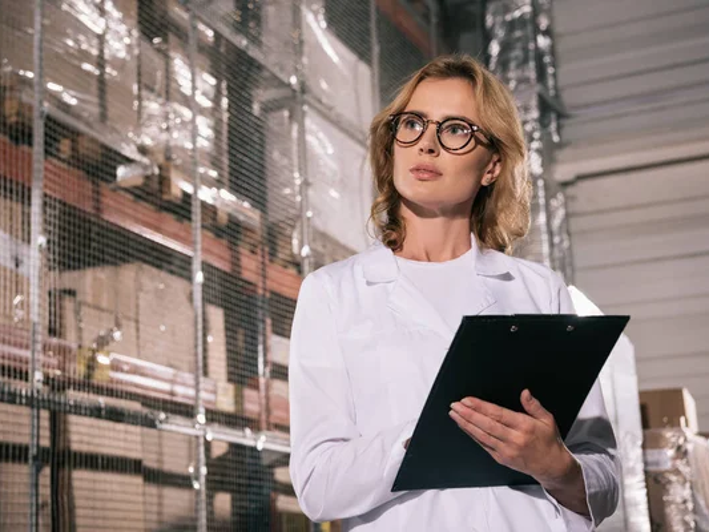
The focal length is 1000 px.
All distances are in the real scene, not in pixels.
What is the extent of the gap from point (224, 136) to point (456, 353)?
3.72 meters

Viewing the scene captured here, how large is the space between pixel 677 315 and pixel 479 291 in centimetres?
584

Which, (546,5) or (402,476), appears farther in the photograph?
(546,5)

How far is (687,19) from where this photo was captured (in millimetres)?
7448

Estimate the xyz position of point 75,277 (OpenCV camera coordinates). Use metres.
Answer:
(-1.07, 0.04, 3.82)

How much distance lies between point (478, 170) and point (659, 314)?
5.72 metres

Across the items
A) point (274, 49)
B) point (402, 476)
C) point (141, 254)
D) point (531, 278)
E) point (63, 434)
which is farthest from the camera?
point (274, 49)

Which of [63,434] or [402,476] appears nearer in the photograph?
[402,476]

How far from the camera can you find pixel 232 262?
4.92 meters

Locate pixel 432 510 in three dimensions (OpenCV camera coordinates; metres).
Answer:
(0.11, 0.35, 1.45)

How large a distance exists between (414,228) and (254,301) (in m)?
3.32

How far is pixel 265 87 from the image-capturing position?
5391mm

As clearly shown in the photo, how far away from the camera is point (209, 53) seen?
16.3 feet

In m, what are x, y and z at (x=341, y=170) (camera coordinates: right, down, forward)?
(-0.08, -0.56, 5.86)

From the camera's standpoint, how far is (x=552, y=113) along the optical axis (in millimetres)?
7514

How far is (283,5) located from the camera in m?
5.56

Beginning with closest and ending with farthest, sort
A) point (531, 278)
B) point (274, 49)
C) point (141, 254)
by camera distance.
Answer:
point (531, 278) → point (141, 254) → point (274, 49)

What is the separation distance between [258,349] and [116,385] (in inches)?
44.2

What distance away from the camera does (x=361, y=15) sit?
6.51 m

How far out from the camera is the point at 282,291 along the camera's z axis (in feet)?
17.2

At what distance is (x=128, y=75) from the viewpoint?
4188mm

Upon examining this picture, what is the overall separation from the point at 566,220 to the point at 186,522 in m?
4.20

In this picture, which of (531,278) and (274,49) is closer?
(531,278)
